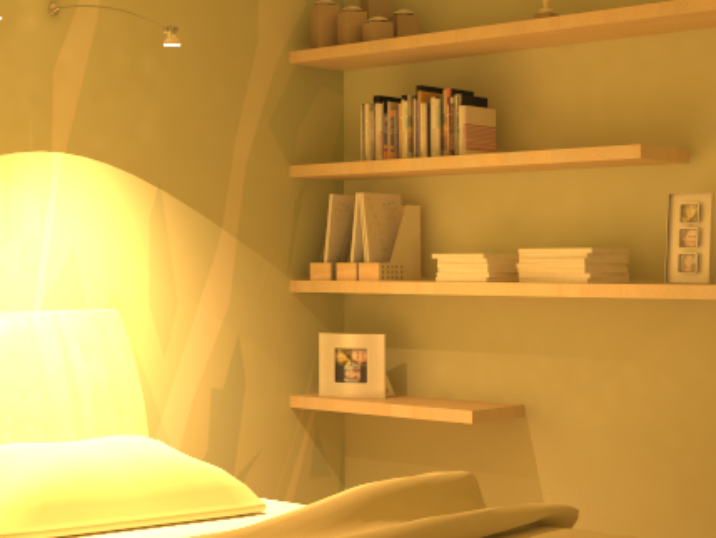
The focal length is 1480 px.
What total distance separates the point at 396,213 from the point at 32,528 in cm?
212

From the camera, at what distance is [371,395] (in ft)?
16.7

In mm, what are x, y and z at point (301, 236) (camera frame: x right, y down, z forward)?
(-201, -115, 5225)

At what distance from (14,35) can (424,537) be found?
78.9 inches

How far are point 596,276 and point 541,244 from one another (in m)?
0.41

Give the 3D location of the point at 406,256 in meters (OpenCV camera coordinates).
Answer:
(0.16, -0.04, 5.09)

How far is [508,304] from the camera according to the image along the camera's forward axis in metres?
4.98

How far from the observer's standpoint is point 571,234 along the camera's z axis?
483 centimetres

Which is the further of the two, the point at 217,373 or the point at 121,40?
the point at 217,373

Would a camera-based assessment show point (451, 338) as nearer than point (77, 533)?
No

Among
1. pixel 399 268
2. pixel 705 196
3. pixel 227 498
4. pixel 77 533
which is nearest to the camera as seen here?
pixel 77 533

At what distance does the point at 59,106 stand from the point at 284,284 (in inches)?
45.6

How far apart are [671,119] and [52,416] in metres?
2.07

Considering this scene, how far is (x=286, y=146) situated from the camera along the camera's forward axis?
5.16m

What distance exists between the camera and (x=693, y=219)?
14.5 feet

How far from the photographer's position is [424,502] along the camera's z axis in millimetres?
3600

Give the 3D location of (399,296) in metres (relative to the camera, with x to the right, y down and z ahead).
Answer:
(0.14, 0.10, 5.26)

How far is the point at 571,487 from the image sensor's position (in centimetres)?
484

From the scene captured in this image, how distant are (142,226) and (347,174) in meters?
0.79

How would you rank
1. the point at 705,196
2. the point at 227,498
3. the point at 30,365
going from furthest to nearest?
1. the point at 705,196
2. the point at 30,365
3. the point at 227,498

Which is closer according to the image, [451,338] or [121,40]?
[121,40]

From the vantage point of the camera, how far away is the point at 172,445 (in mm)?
4731

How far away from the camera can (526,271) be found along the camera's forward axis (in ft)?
15.3
